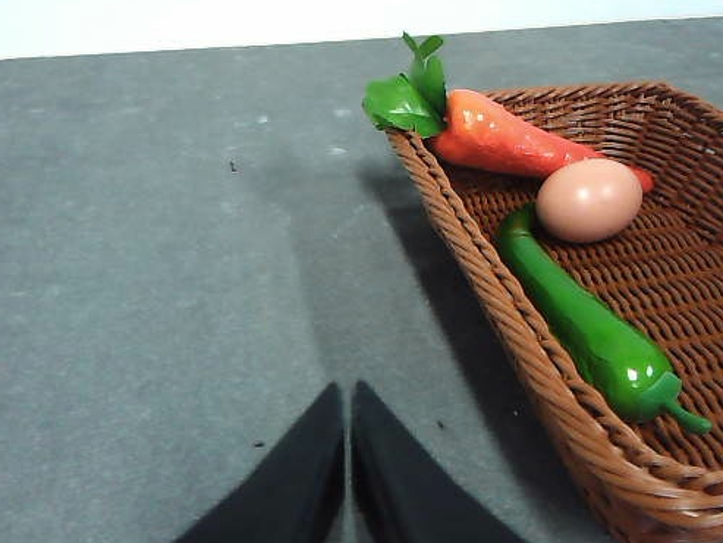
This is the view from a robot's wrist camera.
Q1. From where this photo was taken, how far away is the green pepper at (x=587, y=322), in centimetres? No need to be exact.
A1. Approximately 28 cm.

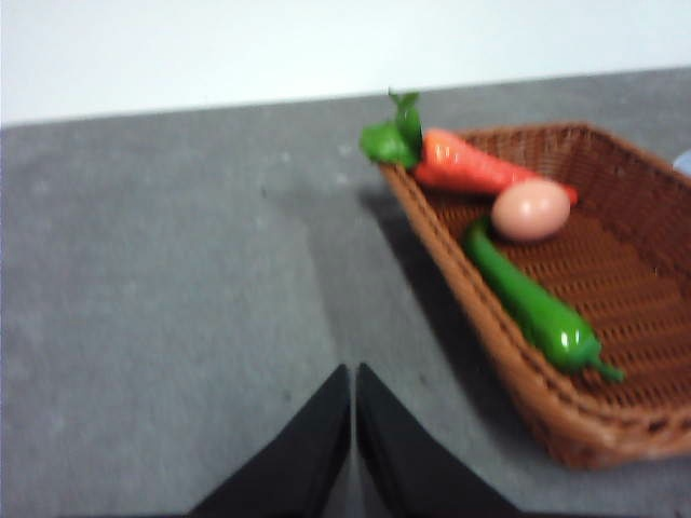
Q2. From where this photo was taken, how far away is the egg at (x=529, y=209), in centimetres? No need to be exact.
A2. Approximately 35 cm.

